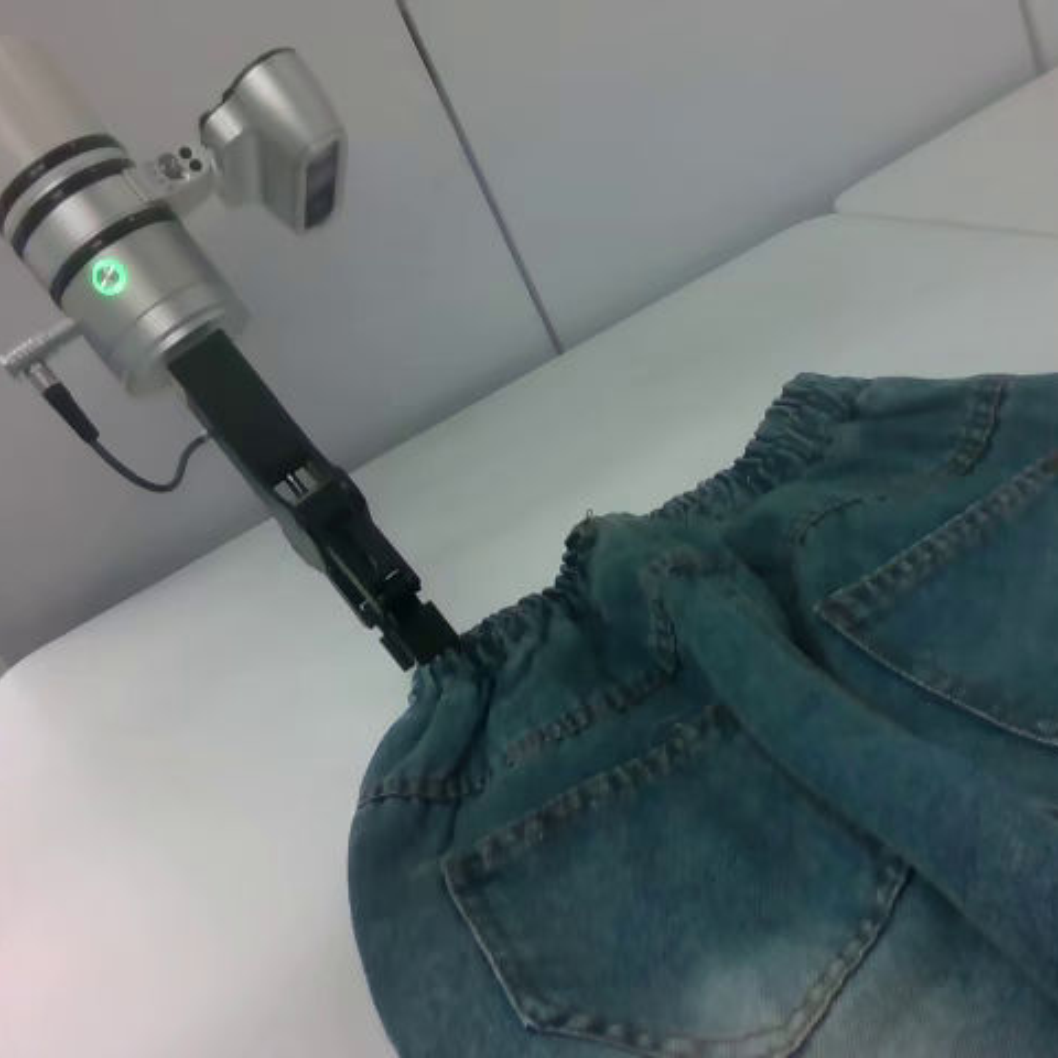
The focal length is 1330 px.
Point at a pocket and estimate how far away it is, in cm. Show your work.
Location: (684, 909)
Endpoints: (518, 1012), (842, 828)
Span in pixels = √((842 − 518)² + (1012 − 828)²) = 373 px
Actual span ≈ 10.0 cm
Distance from the camera = focal length × actual span ÷ span in pixels = 1330 × 10.0 ÷ 373 = 35.7 cm
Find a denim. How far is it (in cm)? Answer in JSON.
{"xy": [860, 750], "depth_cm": 34.6}
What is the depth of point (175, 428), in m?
0.79
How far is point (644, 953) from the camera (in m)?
0.36
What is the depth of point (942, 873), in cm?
30.9
